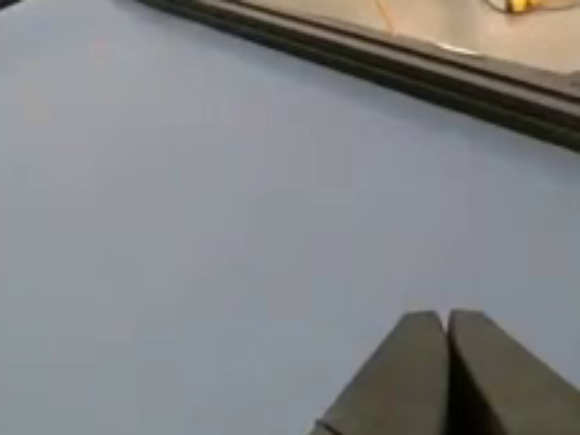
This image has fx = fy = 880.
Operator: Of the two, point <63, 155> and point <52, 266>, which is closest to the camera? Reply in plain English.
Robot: Looking at point <63, 155> and point <52, 266>, the camera sits closer to point <52, 266>.
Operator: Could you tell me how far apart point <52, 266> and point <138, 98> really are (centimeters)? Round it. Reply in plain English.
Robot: A string stretched from point <52, 266> to point <138, 98> would measure 16 centimetres.
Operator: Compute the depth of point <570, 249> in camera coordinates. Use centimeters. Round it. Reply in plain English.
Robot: The image puts point <570, 249> at a depth of 32 centimetres.
